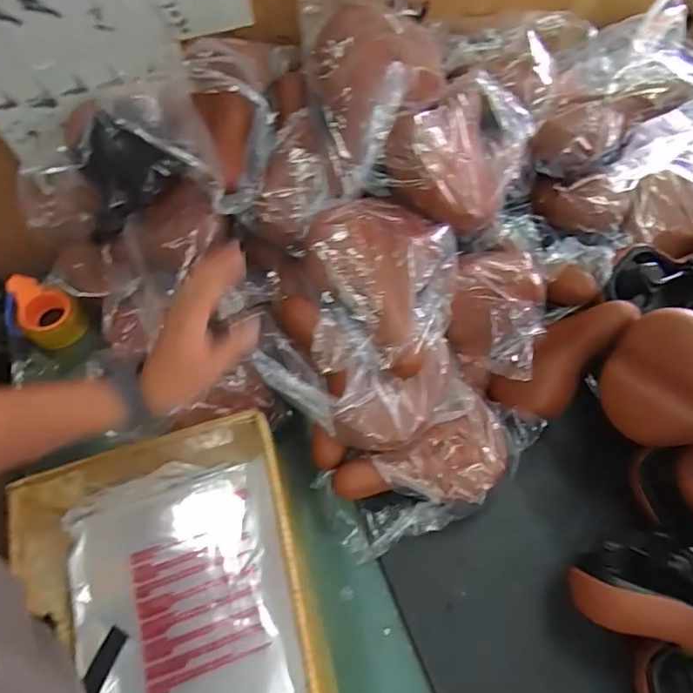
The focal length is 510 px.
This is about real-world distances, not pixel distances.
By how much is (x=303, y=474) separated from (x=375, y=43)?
23.63 inches

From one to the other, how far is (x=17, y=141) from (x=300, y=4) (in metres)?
0.48

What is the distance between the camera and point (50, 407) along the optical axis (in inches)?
19.46

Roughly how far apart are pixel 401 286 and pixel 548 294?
27.7 centimetres

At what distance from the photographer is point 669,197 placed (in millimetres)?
810

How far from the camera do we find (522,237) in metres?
0.76

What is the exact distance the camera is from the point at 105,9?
68.8 cm

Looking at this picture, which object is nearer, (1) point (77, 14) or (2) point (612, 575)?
(2) point (612, 575)

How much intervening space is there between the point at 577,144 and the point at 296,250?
44.2 cm

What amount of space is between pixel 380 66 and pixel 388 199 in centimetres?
15.7

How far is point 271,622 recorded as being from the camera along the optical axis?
2.239 ft

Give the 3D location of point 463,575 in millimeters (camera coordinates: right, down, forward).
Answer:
(171, 326, 724)

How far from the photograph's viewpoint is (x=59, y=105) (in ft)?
2.54

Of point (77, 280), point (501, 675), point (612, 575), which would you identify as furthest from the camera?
point (77, 280)

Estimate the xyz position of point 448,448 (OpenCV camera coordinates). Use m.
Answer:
(0.143, 0.139, 0.685)

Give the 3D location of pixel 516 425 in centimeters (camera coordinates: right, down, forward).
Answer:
(25.0, 11.3, 71.9)

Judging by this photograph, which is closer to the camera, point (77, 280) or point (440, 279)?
point (440, 279)

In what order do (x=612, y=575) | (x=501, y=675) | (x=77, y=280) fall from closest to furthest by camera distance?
(x=612, y=575), (x=501, y=675), (x=77, y=280)

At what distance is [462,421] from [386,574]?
24.7 cm

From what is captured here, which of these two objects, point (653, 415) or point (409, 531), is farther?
point (409, 531)

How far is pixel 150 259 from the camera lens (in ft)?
2.70

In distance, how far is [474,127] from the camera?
68.5 cm

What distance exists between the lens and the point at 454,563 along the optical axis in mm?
732
